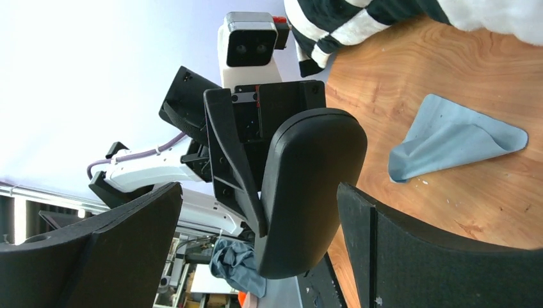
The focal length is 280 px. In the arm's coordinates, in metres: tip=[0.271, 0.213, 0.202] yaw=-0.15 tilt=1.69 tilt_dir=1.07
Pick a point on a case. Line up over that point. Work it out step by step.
Case: at (307, 192)
Where the gripper would land: (536, 268)
Offset right in the image ≈ -0.001 m
Offset up in the image ≈ 0.012 m
Image right, in the arm's axes = (cos(yaw), sin(yaw)) = (cos(-0.15), sin(-0.15)) = (0.989, -0.149)
Image up, in the arm's axes = (-sin(yaw), cos(yaw)) = (0.149, 0.989)
Move = offset right * image right + offset up * image up = -0.001 * (0.989, -0.149) + 0.012 * (0.149, 0.989) = (0.001, 0.012) m
New position = tip + move = (0.271, 0.213) + (0.001, 0.012) = (0.272, 0.225) m
Length of the move = sqrt(0.001^2 + 0.012^2) = 0.012 m
Lined up before moving (within 0.02 m)? 0.012 < 0.02, so yes
